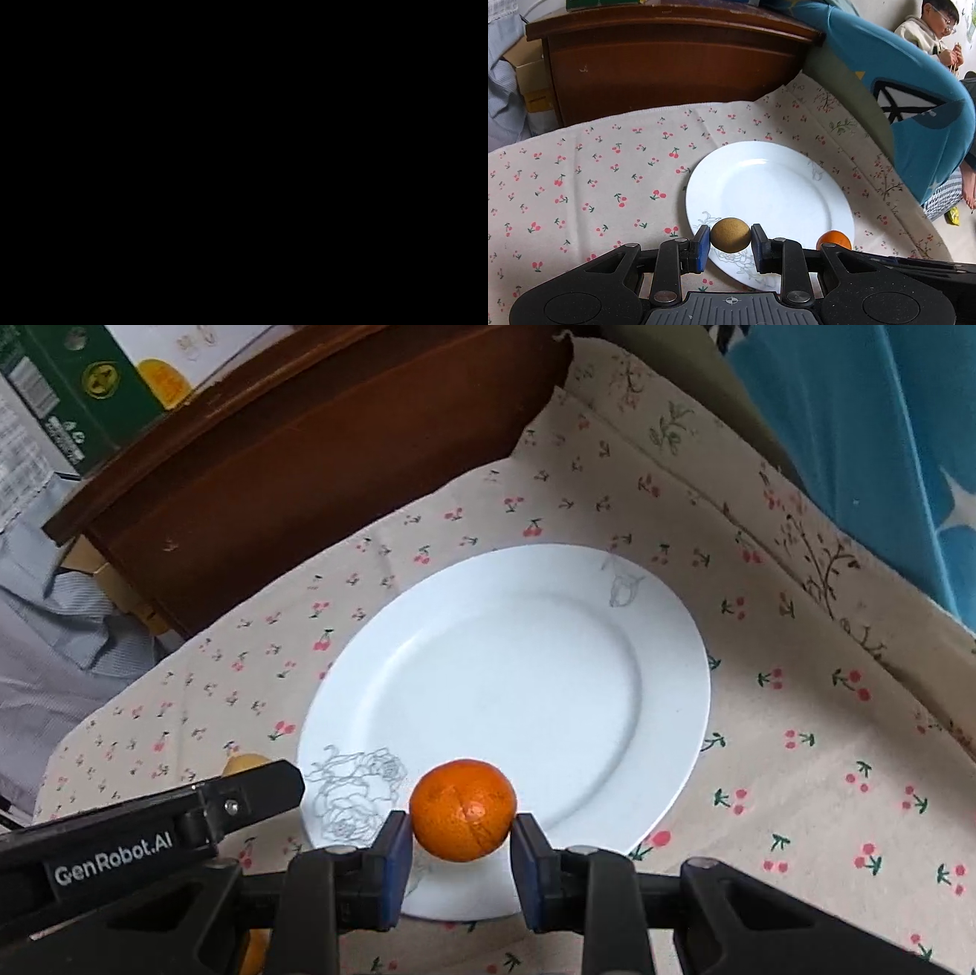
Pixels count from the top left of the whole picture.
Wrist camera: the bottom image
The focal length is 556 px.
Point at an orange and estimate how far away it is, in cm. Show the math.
Pixel: (463, 810)
Endpoints: (454, 760), (473, 861)
Size in pixels = √((473 - 454)² + (861 - 760)²) = 103 px
Real size ≈ 2.8 cm
Depth = focal length × real size / size in pixels = 556 × 2.8 / 103 = 15.1 cm
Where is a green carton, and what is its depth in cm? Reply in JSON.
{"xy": [87, 345], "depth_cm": 27.2}
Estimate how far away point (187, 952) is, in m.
0.059
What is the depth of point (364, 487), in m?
0.415
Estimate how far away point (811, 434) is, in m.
0.138
